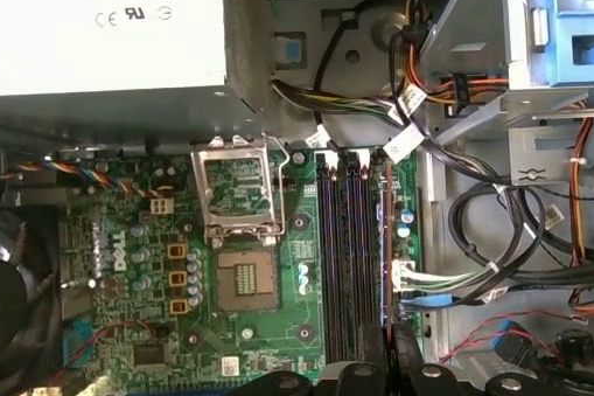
Looking at the picture, what's the actual width of the empty processor socket located at (240, 286)? Tell me briefly. Just about 4.0cm.
In the actual world, the empty processor socket located at (240, 286) is how far from the power supply located at (99, 5)? Tell me briefly. Approximately 19.4cm.
